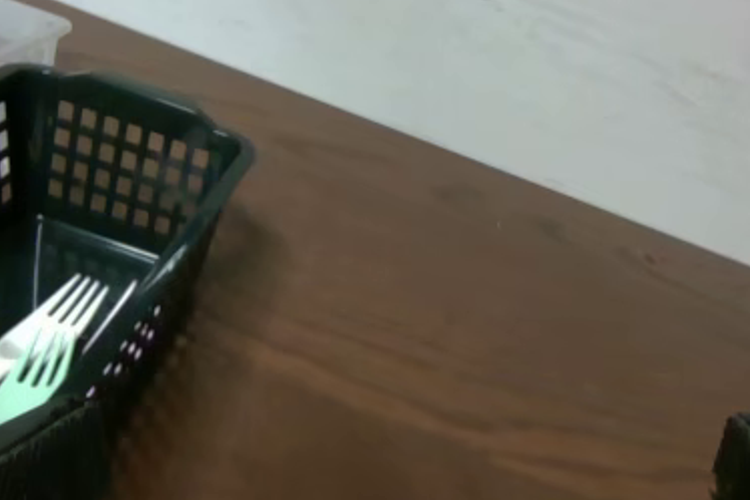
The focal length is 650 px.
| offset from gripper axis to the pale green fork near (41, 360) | Left: 153 millimetres, then down: 95 millimetres. |
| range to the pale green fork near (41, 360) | 270 millimetres. |
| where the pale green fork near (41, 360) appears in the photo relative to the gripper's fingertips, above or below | Above. |
